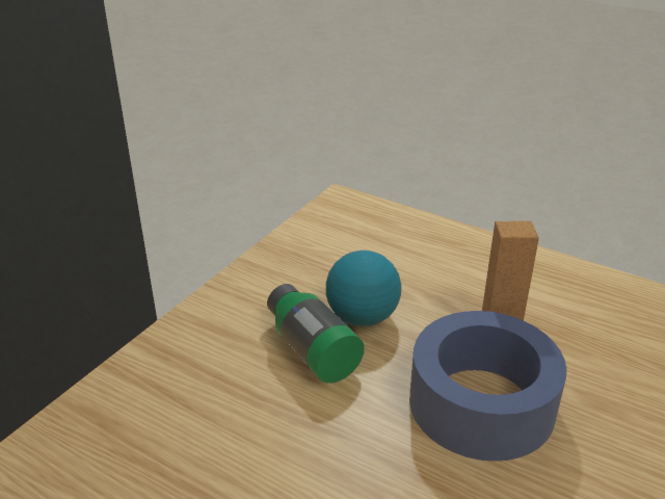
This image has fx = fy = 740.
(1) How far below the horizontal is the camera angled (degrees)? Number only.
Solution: 34
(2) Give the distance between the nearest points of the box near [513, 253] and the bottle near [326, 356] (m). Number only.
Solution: 0.107
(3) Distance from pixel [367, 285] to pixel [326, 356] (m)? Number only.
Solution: 0.074
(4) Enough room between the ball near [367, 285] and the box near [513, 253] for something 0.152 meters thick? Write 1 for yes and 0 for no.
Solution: 0
